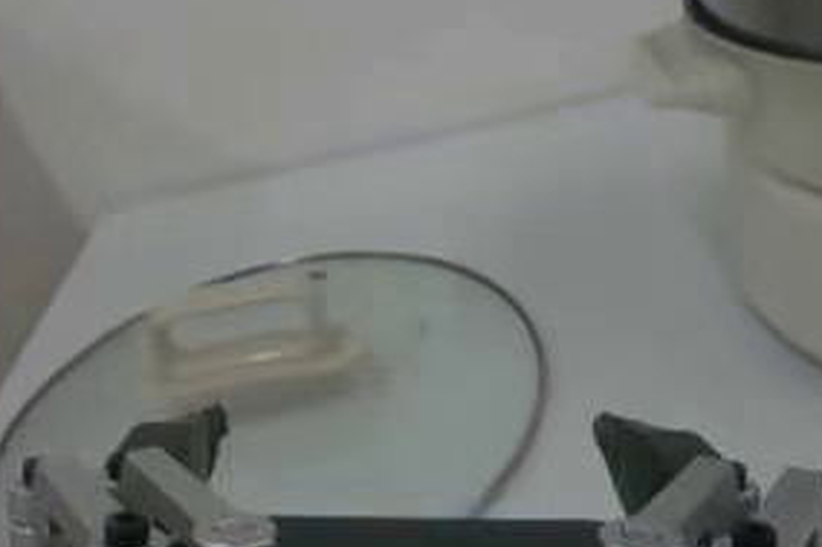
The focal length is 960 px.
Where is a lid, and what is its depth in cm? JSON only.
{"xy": [363, 354], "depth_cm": 45.3}
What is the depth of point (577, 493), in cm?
38.1
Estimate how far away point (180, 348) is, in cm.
47.0
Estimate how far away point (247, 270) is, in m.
0.620
